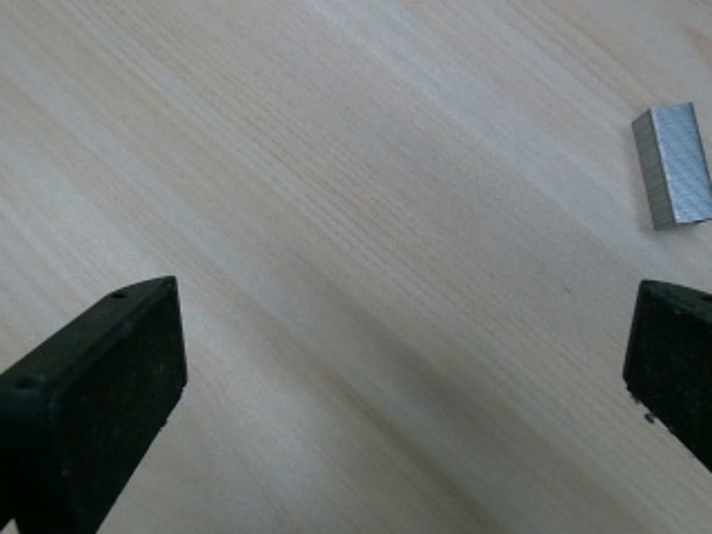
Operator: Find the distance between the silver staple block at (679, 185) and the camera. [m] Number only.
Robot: 0.132
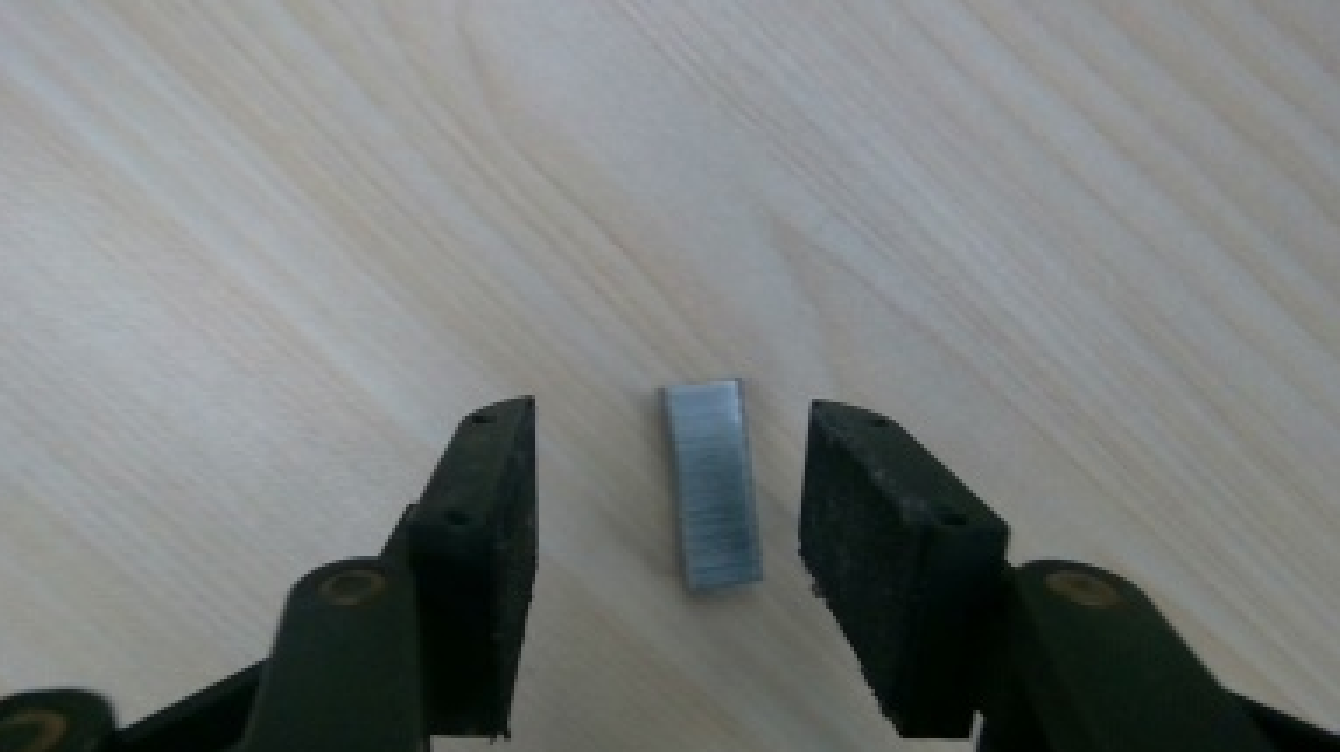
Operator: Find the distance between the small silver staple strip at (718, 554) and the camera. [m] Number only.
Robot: 0.127
